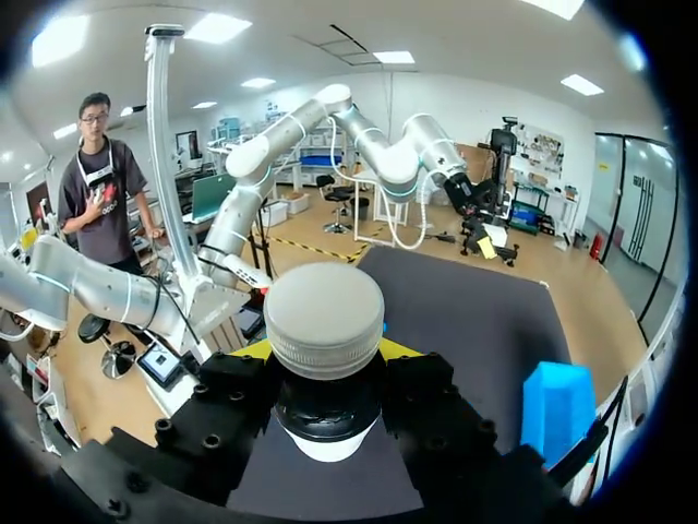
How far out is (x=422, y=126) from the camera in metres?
0.469

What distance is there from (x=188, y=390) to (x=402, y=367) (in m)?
1.015

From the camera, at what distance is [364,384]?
83 mm

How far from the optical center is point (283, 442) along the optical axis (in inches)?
10.43

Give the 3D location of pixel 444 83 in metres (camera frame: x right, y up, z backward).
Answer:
(1.981, 3.142, -2.989)

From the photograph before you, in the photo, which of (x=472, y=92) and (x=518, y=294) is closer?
(x=518, y=294)

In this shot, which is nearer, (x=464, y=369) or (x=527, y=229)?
(x=464, y=369)

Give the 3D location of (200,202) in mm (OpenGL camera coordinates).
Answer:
(-725, 283, -1059)

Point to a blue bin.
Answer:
(556, 409)

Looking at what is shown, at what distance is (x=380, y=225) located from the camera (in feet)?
9.775

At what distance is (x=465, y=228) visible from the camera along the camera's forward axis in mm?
2771

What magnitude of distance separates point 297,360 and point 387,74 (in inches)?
192.65

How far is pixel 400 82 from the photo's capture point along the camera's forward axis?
3.328 meters

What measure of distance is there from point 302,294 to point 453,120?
454.1 cm

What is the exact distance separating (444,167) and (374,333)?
481mm

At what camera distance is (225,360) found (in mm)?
78

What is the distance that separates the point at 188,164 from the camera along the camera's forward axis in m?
4.803

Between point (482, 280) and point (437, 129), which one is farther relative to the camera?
point (482, 280)
